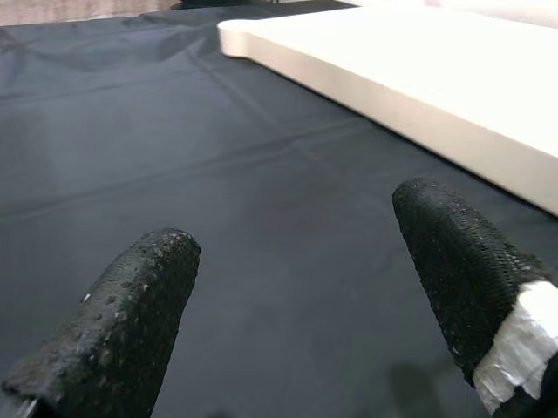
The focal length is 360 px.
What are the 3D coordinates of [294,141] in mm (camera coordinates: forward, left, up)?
(318, -8, 59)

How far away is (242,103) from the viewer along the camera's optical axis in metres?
0.376

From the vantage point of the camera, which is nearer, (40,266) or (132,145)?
(40,266)

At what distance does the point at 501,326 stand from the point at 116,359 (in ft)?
0.225

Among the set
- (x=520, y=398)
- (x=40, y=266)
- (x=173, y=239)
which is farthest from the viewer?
(x=40, y=266)

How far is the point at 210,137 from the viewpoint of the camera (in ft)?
1.059

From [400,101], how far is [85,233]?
10.42 inches

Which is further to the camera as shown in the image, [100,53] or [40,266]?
[100,53]

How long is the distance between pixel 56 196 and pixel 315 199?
18.6cm

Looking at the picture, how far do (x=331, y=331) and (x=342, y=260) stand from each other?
0.047 meters

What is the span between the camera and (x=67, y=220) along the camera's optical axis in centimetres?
23.4

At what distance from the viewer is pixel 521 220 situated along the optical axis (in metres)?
0.239

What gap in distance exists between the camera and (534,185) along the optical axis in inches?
9.57

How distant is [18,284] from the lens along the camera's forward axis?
7.53 inches

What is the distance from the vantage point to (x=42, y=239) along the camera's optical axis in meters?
0.219

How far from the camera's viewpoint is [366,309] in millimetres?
182

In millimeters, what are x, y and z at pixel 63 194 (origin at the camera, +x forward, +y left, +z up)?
(256, 161, 9)

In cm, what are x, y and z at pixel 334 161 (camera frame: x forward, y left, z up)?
(29.3, -4.0, 3.8)

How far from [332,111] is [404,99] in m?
0.081

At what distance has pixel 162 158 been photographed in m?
0.296

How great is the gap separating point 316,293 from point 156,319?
0.125m

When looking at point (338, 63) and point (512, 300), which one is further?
point (338, 63)

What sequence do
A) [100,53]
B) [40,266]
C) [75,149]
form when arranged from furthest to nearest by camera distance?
[100,53] → [75,149] → [40,266]
